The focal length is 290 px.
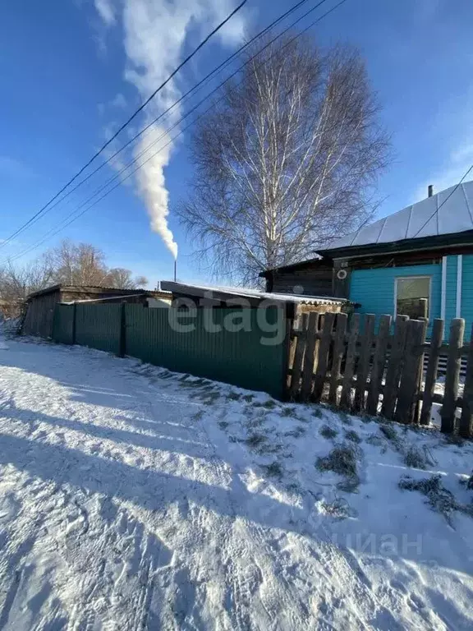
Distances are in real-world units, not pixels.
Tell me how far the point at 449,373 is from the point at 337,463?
1.74m

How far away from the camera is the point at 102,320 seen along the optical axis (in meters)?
10.4

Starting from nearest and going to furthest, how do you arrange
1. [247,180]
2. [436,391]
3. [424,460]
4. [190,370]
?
[424,460]
[436,391]
[190,370]
[247,180]

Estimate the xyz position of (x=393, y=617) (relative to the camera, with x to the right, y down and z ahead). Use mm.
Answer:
(806, 1547, 1465)

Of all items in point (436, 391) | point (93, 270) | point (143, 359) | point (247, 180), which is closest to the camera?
point (436, 391)

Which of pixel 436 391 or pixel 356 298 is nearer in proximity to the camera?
pixel 436 391

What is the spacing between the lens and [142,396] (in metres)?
4.95

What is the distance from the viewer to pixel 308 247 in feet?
45.1

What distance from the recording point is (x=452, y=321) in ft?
11.0

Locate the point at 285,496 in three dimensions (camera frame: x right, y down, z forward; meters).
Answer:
(0.41, 1.50, 2.37)

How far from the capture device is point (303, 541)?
1.94 m

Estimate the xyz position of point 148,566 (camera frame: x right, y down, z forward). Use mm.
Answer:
(-528, 1499, 1708)

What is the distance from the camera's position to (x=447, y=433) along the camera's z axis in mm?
3279

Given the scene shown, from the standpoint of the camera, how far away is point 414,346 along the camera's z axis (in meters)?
3.49

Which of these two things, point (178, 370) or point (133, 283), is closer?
point (178, 370)

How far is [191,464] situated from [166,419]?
1.21 meters

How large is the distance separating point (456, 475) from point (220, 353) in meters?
4.05

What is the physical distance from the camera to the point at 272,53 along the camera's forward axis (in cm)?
1255

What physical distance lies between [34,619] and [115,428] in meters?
2.27

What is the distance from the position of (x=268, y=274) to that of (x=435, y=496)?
9.84 meters

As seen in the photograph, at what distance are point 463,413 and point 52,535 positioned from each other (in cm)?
402

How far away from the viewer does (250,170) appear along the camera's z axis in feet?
44.3

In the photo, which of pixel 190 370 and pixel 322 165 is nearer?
pixel 190 370
